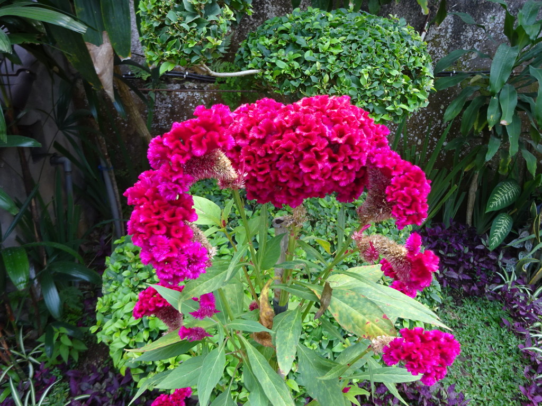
Find the depth of the pink flower cluster near (304,149).
Options: 58 cm | 111 cm
=> 58 cm
Find the distance between the leaf with brown spot near (265,317) and the green leaf near (392,301).
Options: 21 cm | 14 cm | 33 cm
=> 21 cm
Who's closer to the camera, the green leaf near (392,301) or the leaf with brown spot near (265,317)?
Options: the leaf with brown spot | the green leaf
=> the green leaf
So how far is the pink flower cluster near (304,149) from the serrated green leaf near (288,340)?
Options: 48 cm | 26 cm | 14 cm | 8 cm
=> 26 cm
